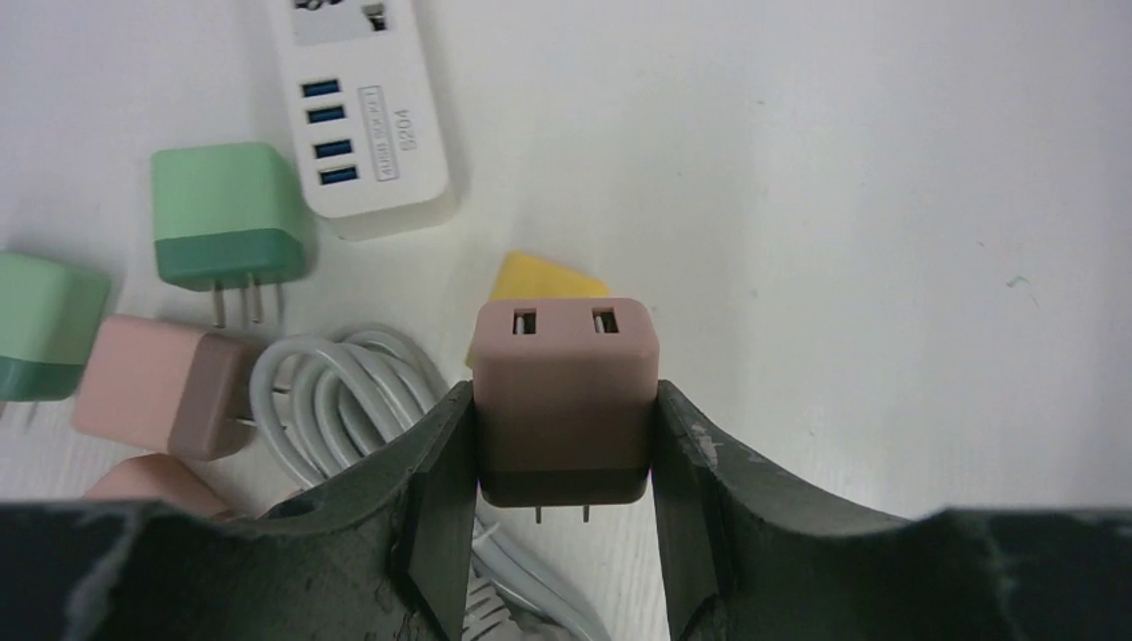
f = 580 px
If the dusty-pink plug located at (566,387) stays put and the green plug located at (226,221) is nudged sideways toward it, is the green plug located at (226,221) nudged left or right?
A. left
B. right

B. right

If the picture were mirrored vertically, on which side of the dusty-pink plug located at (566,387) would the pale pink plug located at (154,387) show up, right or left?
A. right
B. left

B. left

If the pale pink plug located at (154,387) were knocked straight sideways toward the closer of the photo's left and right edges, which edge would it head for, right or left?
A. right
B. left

B. left

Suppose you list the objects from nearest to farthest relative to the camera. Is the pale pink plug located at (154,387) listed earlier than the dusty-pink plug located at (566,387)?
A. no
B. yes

A. no

